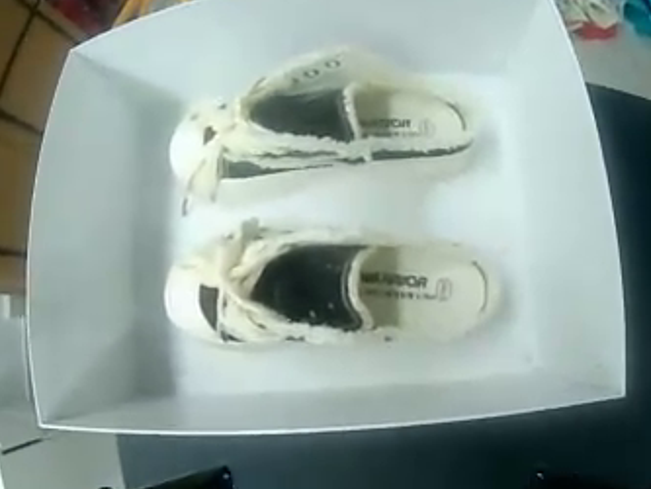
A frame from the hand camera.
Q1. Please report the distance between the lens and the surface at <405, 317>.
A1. 30.8 cm

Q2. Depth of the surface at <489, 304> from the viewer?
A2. 29.8 cm

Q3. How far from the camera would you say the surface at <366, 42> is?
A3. 32.2 cm

